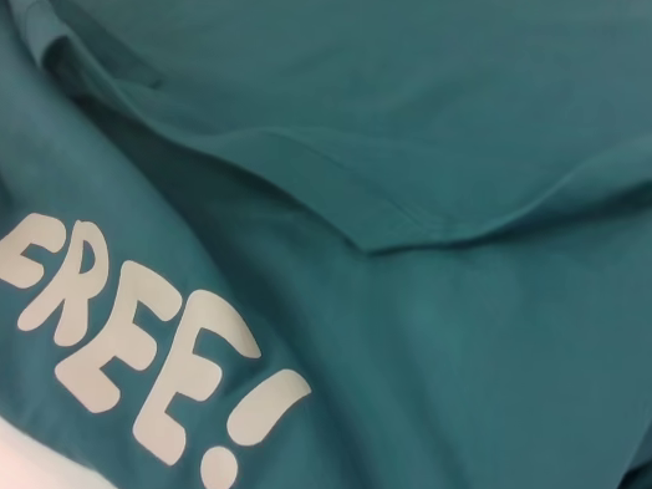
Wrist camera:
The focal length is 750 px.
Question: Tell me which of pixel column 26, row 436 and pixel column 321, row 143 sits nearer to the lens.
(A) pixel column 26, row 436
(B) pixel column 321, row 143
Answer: A

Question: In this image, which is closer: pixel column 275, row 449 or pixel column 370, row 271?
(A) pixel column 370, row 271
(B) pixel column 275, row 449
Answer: B

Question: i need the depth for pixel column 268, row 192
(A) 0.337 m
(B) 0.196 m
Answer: A

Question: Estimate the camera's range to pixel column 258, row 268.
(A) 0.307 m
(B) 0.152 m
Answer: A

